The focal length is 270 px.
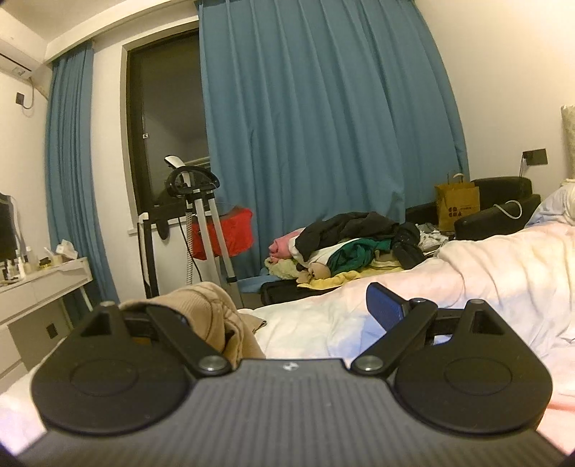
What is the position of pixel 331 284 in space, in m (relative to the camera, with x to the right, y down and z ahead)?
(0.165, 0.252, 1.073)

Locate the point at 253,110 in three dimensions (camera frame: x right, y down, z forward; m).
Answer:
(-0.227, -0.678, 1.485)

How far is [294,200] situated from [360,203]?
39.8 cm

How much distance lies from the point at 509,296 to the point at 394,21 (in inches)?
79.60

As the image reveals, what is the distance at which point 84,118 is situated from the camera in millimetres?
1383

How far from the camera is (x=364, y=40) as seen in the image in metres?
1.459

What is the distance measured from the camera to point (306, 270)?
1232 mm

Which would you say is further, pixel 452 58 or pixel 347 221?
pixel 452 58

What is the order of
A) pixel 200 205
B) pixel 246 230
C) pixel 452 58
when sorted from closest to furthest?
pixel 200 205
pixel 246 230
pixel 452 58

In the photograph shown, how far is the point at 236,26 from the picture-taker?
4.589 feet

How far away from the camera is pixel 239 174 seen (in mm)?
1498

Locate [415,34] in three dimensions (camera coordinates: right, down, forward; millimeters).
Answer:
(929, -1423, 1473)

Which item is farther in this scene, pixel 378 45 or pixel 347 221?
pixel 378 45

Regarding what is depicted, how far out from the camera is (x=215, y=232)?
119.9cm

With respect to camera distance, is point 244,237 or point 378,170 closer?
point 244,237

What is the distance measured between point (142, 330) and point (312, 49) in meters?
1.794

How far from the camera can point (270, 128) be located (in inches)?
58.39

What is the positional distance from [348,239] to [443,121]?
1.192 metres

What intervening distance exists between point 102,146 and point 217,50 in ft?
3.372

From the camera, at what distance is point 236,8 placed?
138.0 centimetres

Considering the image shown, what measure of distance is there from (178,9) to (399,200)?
6.894 ft

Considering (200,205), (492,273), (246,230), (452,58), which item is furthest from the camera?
(452,58)

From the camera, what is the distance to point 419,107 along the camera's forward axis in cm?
153.2
